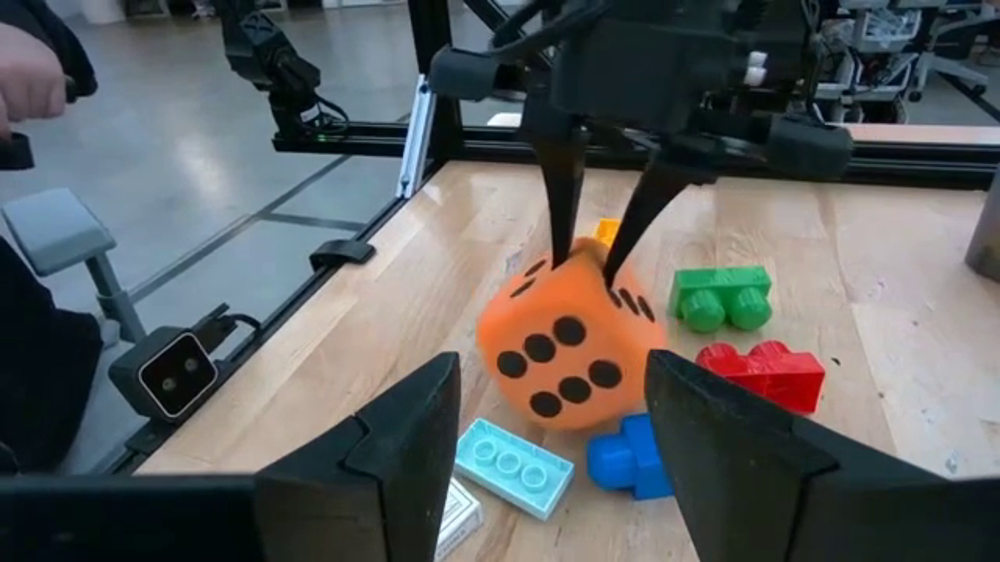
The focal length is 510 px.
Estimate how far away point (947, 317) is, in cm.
35.0
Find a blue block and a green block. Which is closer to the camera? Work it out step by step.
Blue block: at (508, 465), depth ~ 27.4 cm
Green block: at (716, 294), depth ~ 35.2 cm
Comparison: 27.4 < 35.2
Closer: blue block
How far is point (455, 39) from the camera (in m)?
0.585
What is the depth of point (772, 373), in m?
0.282
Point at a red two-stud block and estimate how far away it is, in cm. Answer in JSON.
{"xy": [778, 373], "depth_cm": 28.1}
